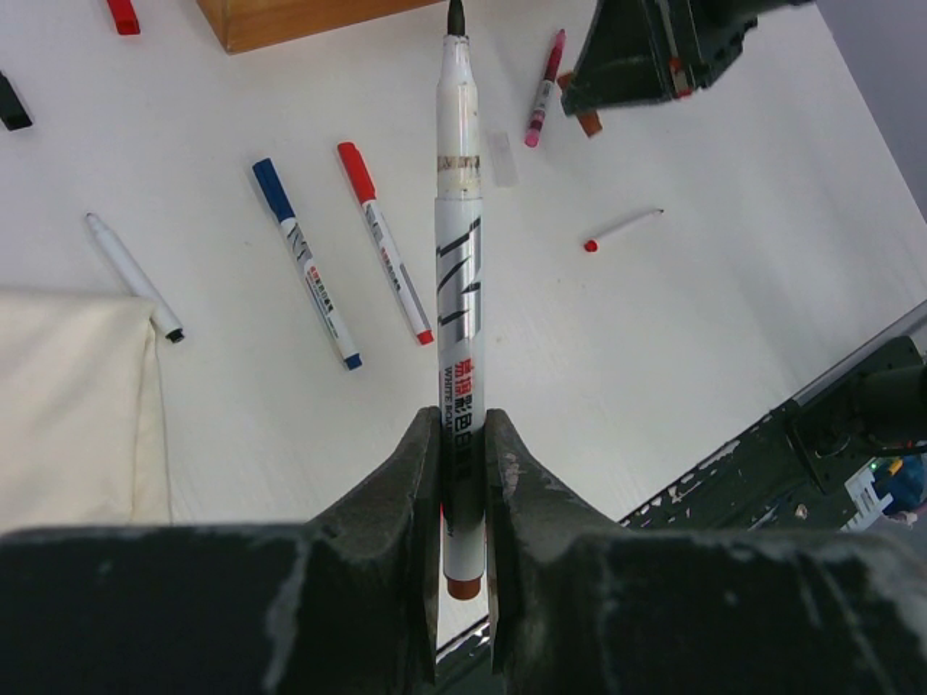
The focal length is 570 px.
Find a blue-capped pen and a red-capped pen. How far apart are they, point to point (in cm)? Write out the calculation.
Blue-capped pen: at (265, 173), depth ≈ 34.0 cm
Red-capped pen: at (397, 275), depth ≈ 36.1 cm
Offset in the image plane ≈ 9.8 cm
Depth offset = 36.1 - 34.0 = 2.1 cm
Total distance = √(offset in the image plane² + depth offset²) = √(9.8² + 2.1²) = 10.0 cm
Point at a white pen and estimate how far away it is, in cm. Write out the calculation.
Position in the image: (113, 249)
Opposite edges: (88, 215), (179, 339)
Size in pixels = √((179 - 88)² + (339 - 215)²) = 154 px
Real size ≈ 8.3 cm
Depth = focal length × real size / size in pixels = 570 × 8.3 / 154 = 30.7 cm
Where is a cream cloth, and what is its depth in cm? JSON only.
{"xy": [81, 413], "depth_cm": 27.5}
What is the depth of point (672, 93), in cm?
28.2
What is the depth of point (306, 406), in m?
0.331
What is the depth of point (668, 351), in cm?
44.0
